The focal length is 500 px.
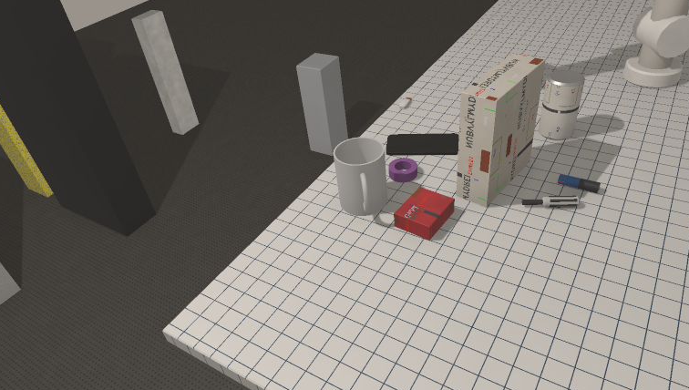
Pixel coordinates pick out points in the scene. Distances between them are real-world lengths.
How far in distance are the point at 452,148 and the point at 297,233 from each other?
0.363m

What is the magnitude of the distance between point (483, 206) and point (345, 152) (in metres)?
0.256

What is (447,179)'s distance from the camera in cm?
93.0

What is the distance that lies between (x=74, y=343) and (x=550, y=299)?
1731 millimetres

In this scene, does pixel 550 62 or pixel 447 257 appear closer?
pixel 447 257

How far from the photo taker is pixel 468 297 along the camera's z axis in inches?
27.88

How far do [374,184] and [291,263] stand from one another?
0.626ft

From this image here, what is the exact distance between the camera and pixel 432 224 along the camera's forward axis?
2.604ft

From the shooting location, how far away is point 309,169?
2511 mm

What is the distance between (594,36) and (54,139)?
2.006 metres

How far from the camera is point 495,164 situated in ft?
2.676

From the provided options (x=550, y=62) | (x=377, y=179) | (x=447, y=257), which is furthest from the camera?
(x=550, y=62)

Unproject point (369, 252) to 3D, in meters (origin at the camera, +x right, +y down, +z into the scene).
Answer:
(0.041, 0.093, 0.799)

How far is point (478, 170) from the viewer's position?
82.4 centimetres

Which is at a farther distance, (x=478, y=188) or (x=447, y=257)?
(x=478, y=188)

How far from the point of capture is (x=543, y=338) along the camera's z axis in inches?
25.34

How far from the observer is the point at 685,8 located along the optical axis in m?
1.024

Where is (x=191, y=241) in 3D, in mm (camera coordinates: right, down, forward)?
(-670, 206, 2170)

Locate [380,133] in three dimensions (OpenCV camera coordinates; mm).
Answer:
(79, -134, 1082)

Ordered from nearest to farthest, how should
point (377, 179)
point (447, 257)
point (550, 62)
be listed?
1. point (447, 257)
2. point (377, 179)
3. point (550, 62)

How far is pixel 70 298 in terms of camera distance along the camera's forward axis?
77.75 inches

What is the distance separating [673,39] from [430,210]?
0.681 meters
